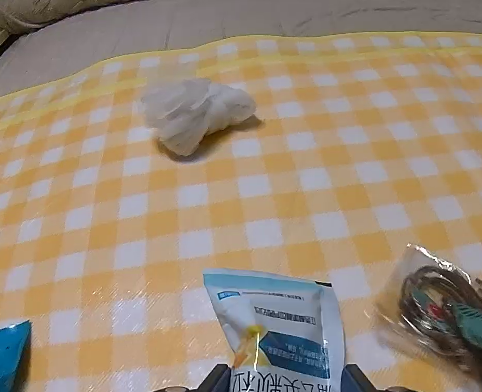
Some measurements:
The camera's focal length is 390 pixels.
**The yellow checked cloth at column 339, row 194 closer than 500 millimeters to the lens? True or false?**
true

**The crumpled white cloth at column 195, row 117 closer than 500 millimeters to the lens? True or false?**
true

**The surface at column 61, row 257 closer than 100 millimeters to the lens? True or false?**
false

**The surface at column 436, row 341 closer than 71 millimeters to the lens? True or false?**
false

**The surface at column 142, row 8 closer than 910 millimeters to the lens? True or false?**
true

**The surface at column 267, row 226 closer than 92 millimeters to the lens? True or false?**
false

